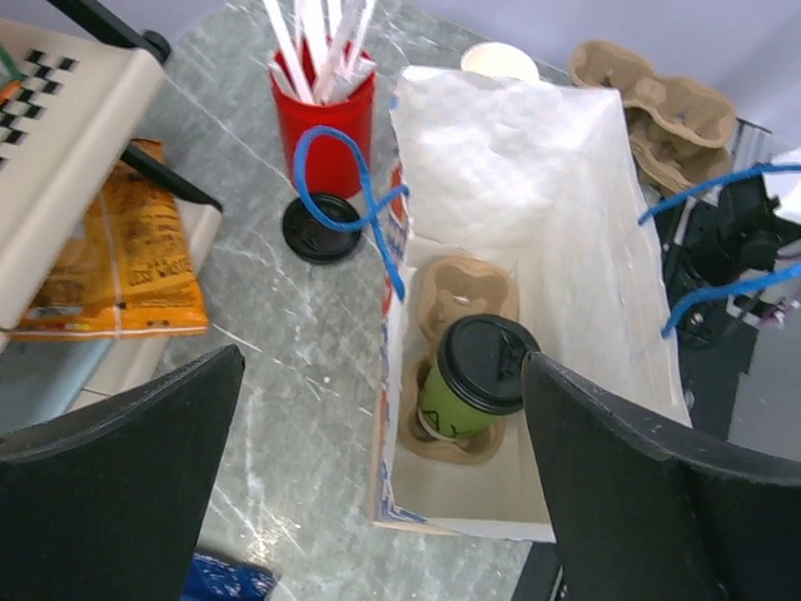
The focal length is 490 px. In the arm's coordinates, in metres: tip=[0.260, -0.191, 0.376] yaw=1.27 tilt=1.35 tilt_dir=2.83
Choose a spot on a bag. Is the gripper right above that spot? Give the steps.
Bag: at (516, 168)
Going straight down, the gripper lands at: (366, 489)
Offset right in the image: about 0.113 m
Offset up in the image: about 0.239 m
Image right, in the arm's axes = (cos(yaw), sin(yaw)) = (cos(1.27), sin(1.27)) = (0.296, 0.955)
Image up, in the arm's axes = (-sin(yaw), cos(yaw)) = (-0.955, 0.296)
Move = offset right * image right + offset up * image up = 0.113 * (0.296, 0.955) + 0.239 * (-0.955, 0.296) = (-0.195, 0.179) m
Target = tip + move = (0.260, -0.191) + (-0.195, 0.179) = (0.065, -0.012) m
Length of the move = sqrt((-0.195)^2 + 0.179^2) = 0.265 m
Lined up (within 0.02 m)? 0.265 >= 0.02, so no
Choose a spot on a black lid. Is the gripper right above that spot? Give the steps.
Black lid: at (482, 351)
Going straight down, the gripper lands at: (366, 489)
Offset right in the image: about 0.087 m
Offset up in the image: about 0.093 m
Image right, in the arm's axes = (cos(yaw), sin(yaw)) = (cos(1.27), sin(1.27)) = (0.296, 0.955)
Image up, in the arm's axes = (-sin(yaw), cos(yaw)) = (-0.955, 0.296)
Move = offset right * image right + offset up * image up = 0.087 * (0.296, 0.955) + 0.093 * (-0.955, 0.296) = (-0.063, 0.111) m
Target = tip + move = (0.260, -0.191) + (-0.063, 0.111) = (0.197, -0.080) m
Length of the move = sqrt((-0.063)^2 + 0.111^2) = 0.128 m
Lined up (within 0.02 m)? 0.128 >= 0.02, so no
